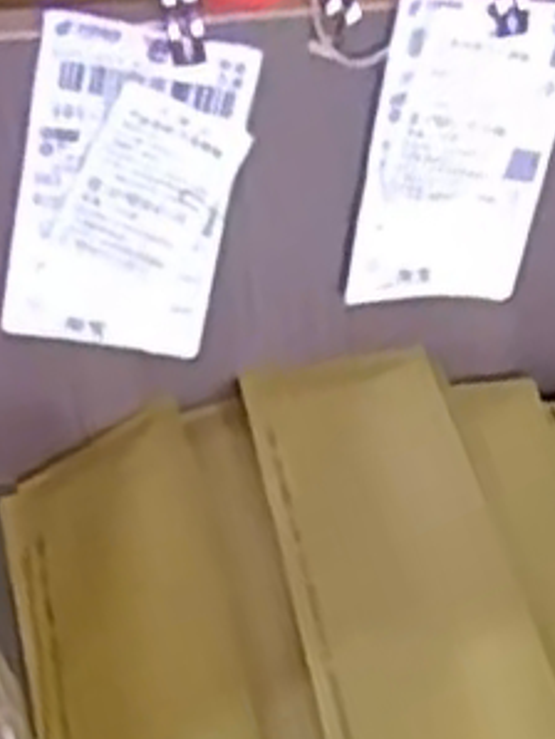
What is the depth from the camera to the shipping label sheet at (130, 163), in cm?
56.0
